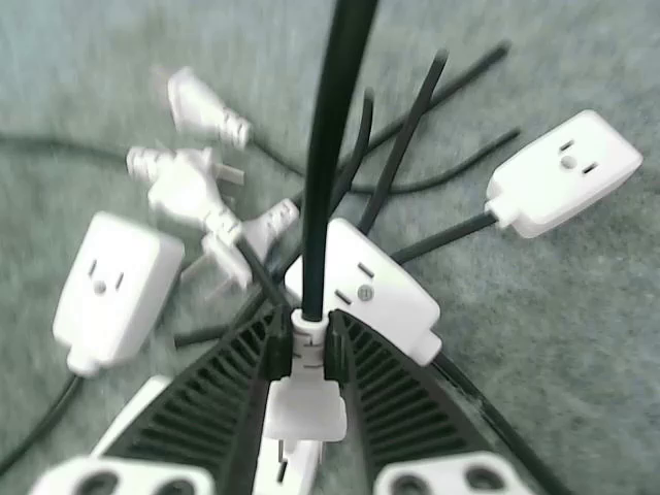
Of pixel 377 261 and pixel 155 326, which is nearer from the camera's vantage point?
pixel 377 261

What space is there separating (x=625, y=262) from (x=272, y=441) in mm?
147

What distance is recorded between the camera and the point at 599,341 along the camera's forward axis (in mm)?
171

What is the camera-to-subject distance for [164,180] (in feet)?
0.58

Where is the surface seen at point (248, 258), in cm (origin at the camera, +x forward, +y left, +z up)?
(17.1, 3.4, -0.4)

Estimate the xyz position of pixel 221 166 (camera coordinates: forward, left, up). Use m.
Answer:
(0.202, 0.052, 0.035)

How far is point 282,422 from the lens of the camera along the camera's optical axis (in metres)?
0.13

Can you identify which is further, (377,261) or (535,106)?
(535,106)

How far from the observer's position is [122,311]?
164mm

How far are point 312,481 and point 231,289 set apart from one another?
77mm

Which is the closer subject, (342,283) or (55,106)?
(342,283)

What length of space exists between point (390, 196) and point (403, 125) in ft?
0.10

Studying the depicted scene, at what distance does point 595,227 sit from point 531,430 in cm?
8.4

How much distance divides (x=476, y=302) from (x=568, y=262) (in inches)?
1.57

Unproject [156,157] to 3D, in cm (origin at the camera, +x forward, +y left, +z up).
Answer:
(20.2, 8.0, 3.9)

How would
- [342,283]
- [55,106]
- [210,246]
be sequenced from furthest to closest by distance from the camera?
[55,106], [210,246], [342,283]

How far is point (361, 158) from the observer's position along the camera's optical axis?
19.4cm

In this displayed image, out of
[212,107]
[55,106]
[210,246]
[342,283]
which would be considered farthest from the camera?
[55,106]

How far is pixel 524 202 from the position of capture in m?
0.17

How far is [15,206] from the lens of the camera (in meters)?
0.21

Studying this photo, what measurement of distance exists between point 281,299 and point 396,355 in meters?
0.06

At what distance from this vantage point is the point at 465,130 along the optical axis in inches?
8.19

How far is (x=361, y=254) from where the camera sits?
160 millimetres
